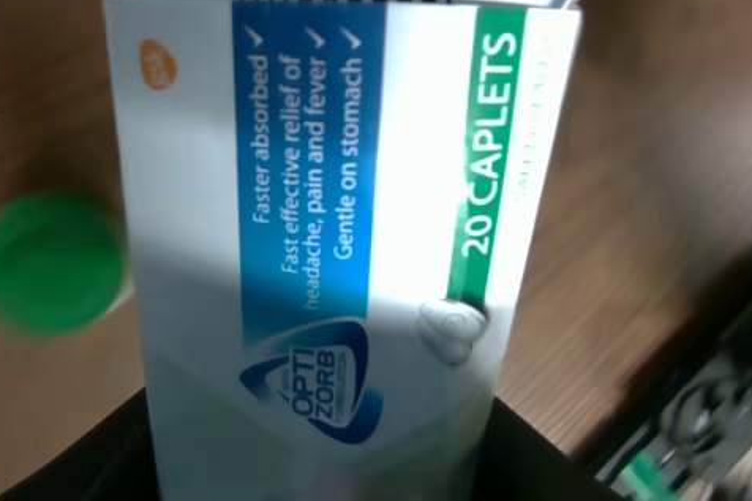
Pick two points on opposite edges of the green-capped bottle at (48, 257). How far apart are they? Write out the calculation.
Actual size ≈ 6.6 cm
Edges: (48, 193), (48, 335)
Size in pixels = 335 - 193 = 142 px
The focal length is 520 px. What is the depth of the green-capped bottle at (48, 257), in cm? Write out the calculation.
Distance = focal length · actual size / size in pixels = 520 · 6.6 / 142 = 24.2 cm
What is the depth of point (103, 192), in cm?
32.3
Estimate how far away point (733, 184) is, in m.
0.418
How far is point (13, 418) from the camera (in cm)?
30.4
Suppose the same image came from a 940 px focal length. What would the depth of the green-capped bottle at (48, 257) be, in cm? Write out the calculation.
Distance = focal length · actual size / size in pixels = 940 · 6.6 / 142 = 43.7 cm
